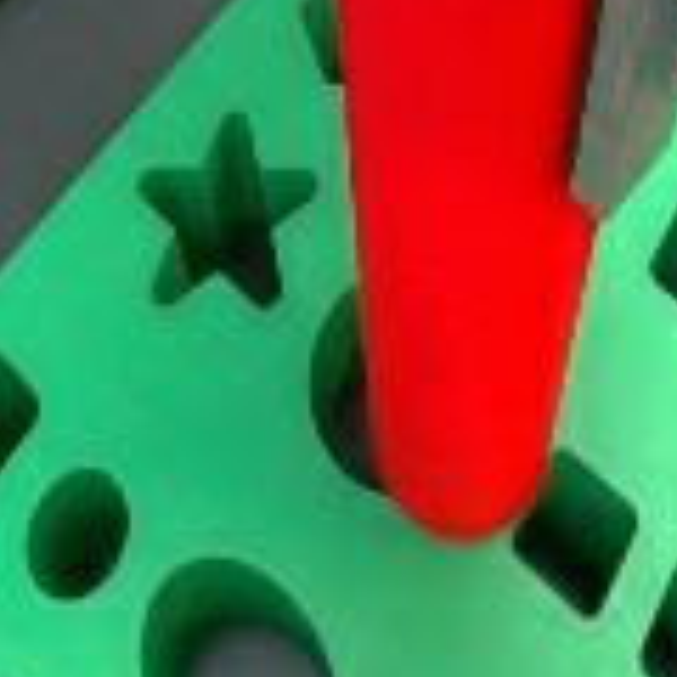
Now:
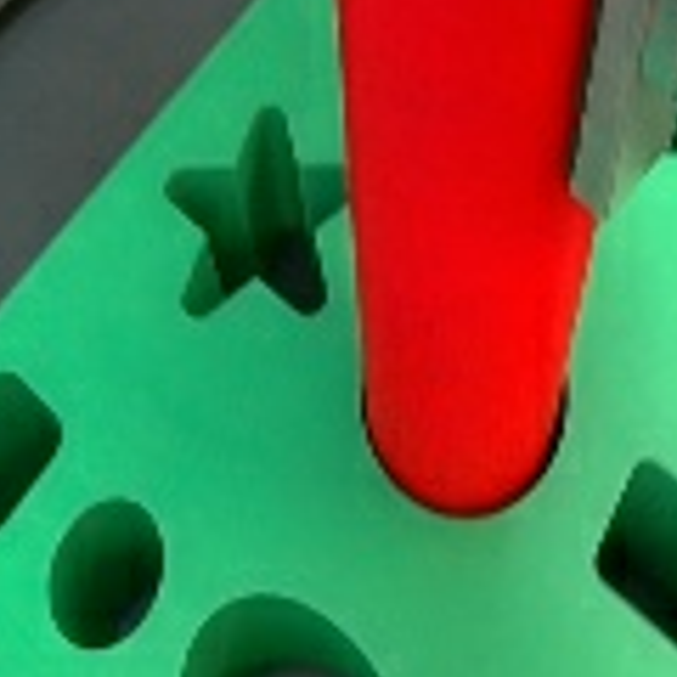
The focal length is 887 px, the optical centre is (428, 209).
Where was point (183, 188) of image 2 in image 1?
[152, 185]
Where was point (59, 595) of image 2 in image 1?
[35, 552]
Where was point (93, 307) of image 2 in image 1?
[69, 293]
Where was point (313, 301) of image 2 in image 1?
[269, 296]
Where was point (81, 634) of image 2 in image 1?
[54, 587]
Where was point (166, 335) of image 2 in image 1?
[136, 321]
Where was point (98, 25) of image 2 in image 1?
[80, 13]
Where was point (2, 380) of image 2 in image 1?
out of view
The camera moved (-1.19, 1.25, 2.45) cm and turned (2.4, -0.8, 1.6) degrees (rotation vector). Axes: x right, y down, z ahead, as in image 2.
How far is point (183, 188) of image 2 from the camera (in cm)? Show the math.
In image 1: (152, 185)
Lens distortion: small
Corrected for the turn = (152, 185) rotated by (-2.4, 0.8, -1.6) degrees = (166, 230)
Disparity in y = 230 − 188 = 42 px
Pixels from centre = 230 − 209 = 21 px
Depth = (focal length × move down − pixels from centre × move ahead) ÷ disparity = (887 × 1.25 − 21 × 2.45) ÷ 42 = (1108.75 − 51.45) ÷ 42 = 1057.3 ÷ 42 = 25.2 cm
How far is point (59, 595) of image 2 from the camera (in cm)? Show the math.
In image 1: (35, 552)
Lens distortion: small, but non-square pixels can throw off triangulation
Depth ≈ 20.8 cm
